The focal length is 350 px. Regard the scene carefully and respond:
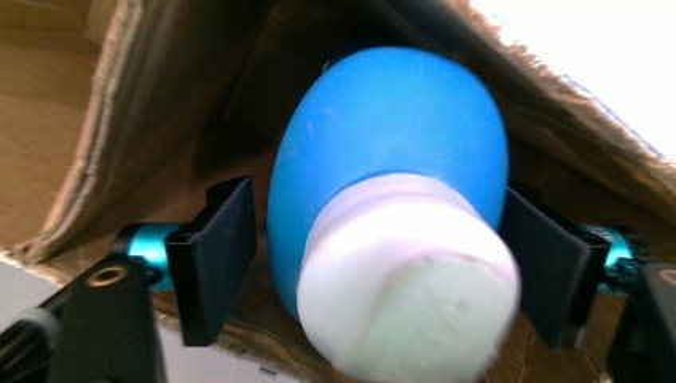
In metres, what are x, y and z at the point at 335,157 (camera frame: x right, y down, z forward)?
(-0.001, -0.007, 0.073)

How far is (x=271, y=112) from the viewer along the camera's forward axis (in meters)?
0.230

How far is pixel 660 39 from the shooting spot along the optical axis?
8.46 inches

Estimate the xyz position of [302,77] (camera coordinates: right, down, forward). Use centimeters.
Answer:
(-2.3, -7.3, 22.1)

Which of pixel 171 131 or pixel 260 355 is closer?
pixel 260 355

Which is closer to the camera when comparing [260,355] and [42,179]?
[260,355]

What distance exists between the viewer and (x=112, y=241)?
78 mm

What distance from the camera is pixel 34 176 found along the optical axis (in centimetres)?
10.1

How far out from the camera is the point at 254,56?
217 millimetres

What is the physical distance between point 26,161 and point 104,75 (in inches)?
2.36

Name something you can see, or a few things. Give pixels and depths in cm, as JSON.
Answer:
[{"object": "blue bottle", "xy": [383, 152], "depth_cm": 7.1}, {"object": "white cap", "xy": [407, 280], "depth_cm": 5.3}]

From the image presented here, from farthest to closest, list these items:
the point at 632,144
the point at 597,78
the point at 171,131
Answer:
the point at 597,78 > the point at 171,131 > the point at 632,144

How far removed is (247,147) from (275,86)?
46 millimetres

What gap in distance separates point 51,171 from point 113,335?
82 millimetres

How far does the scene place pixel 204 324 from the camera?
0.071 meters

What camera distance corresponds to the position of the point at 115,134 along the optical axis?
0.268 feet

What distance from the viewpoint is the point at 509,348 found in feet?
0.431

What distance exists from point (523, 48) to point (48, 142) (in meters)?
0.143
